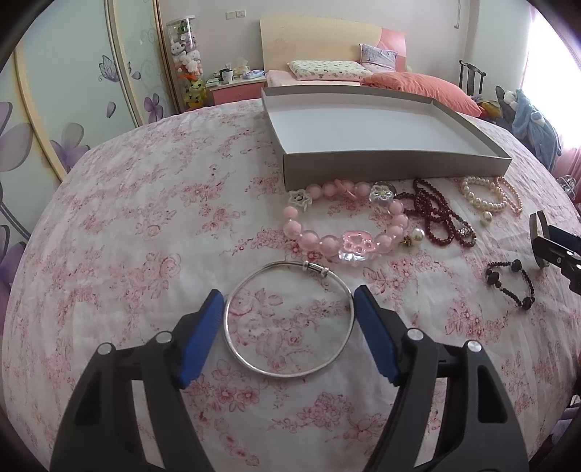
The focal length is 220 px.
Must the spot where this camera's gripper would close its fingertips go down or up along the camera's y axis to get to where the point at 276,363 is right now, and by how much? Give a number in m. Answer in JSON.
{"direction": "down", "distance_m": 0.030}

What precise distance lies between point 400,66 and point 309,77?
1182 mm

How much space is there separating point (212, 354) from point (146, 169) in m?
0.221

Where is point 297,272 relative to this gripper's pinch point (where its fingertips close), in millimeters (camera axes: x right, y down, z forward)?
(5, -13, 3)

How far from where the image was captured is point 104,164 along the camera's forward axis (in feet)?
0.803

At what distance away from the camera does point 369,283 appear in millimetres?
127

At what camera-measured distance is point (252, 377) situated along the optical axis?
0.314 feet

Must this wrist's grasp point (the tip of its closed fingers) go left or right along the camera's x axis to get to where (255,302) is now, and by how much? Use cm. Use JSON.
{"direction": "left", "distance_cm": 1.9}

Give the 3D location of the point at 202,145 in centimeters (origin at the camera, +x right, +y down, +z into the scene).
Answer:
(-10.4, -10.9, 23.6)

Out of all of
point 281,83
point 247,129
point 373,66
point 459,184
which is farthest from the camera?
point 373,66

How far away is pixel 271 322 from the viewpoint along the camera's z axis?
114 millimetres

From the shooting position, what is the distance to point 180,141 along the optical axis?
0.250 metres

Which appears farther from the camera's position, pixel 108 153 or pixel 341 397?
pixel 108 153

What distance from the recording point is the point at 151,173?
0.685ft

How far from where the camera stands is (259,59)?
1555 millimetres

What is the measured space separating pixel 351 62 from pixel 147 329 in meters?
2.328

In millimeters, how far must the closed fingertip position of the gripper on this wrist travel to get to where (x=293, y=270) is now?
15

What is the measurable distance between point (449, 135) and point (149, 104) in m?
1.752

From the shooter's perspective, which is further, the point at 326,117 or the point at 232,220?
the point at 326,117

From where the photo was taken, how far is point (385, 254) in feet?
0.455

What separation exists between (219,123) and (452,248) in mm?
310

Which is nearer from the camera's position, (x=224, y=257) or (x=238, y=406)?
(x=238, y=406)

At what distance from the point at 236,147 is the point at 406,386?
24.3 centimetres

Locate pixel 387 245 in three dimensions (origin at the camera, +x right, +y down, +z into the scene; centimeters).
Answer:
(6.4, 0.6, 13.6)

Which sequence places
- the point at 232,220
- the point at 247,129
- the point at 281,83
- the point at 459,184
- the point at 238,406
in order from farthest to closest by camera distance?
the point at 281,83
the point at 247,129
the point at 459,184
the point at 232,220
the point at 238,406

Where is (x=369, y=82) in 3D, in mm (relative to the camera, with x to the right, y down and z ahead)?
(540, -1043, 1178)

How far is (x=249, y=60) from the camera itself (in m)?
1.553
